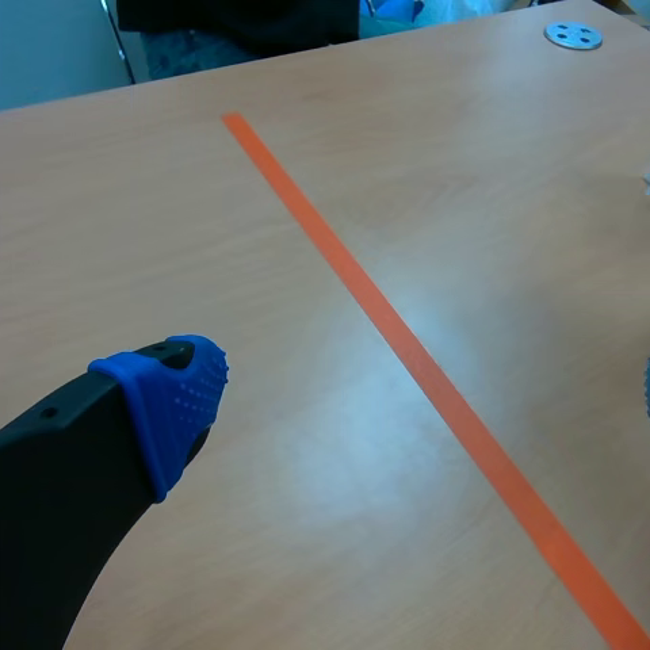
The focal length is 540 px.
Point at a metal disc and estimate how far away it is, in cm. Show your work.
Location: (569, 34)
Opposite edges: (544, 31), (602, 39)
Size in pixels = √((602 - 544)² + (39 - 31)²) = 59 px
Physical size ≈ 6.8 cm
Distance = focal length × physical size / size in pixels = 540 × 6.8 / 59 = 62.2 cm
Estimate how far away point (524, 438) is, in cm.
31.5
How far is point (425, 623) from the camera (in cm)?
25.4
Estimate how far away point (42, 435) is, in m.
0.068
